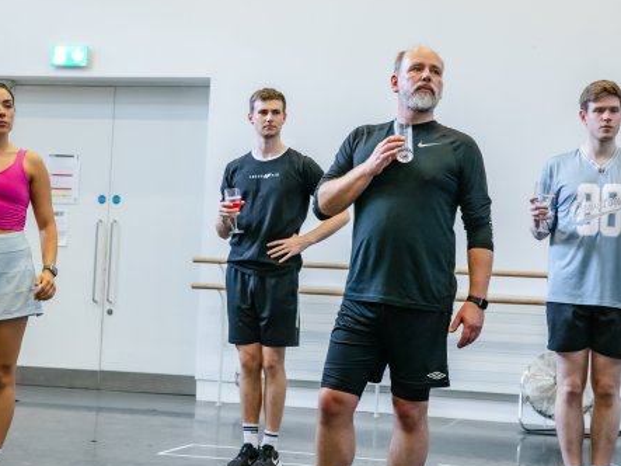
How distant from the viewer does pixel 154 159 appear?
8373 mm

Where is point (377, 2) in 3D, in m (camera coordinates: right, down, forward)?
(0.49, -1.69, 7.79)

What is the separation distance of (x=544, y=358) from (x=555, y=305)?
291 centimetres

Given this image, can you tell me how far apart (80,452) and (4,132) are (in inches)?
73.3

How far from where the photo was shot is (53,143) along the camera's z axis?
28.0 ft

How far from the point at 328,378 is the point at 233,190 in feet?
5.36

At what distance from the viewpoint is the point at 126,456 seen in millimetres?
5095

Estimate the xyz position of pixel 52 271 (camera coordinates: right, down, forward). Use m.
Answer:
(-0.95, 0.14, 3.92)

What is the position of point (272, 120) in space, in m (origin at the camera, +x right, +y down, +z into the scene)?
(-0.17, -0.52, 4.91)

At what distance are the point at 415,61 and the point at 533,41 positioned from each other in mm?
4490

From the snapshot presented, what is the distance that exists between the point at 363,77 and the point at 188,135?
1.50 metres

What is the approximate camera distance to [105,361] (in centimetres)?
840

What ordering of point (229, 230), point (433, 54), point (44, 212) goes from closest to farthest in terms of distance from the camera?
point (433, 54) < point (44, 212) < point (229, 230)

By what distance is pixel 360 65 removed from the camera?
7793 millimetres

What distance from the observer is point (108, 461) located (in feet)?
16.2

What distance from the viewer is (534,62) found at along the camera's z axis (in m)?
7.52

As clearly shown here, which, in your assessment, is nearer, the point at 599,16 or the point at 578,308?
the point at 578,308

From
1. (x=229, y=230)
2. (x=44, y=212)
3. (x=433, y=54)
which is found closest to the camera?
(x=433, y=54)

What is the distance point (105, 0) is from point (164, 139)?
3.80 ft

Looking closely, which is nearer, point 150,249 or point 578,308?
point 578,308

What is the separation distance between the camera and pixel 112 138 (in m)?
8.45

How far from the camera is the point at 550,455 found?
5.87m

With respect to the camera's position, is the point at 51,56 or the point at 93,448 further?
the point at 51,56
